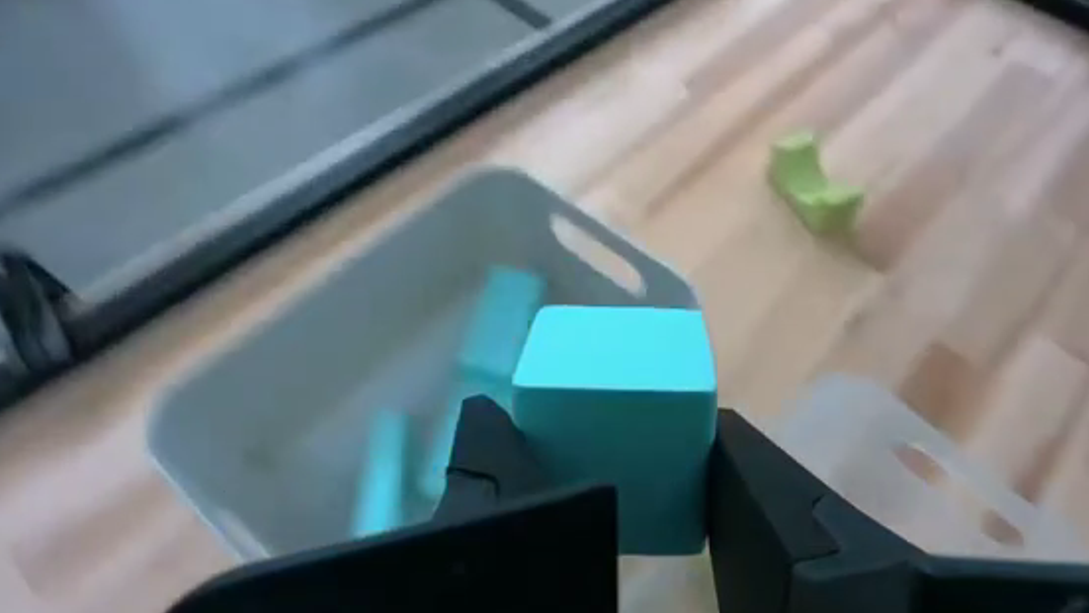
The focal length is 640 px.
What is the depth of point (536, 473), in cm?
7.7
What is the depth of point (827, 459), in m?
0.333
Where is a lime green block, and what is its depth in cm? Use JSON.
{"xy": [827, 200], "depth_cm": 39.5}
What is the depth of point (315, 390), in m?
0.303
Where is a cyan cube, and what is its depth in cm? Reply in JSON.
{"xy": [615, 366], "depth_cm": 9.5}
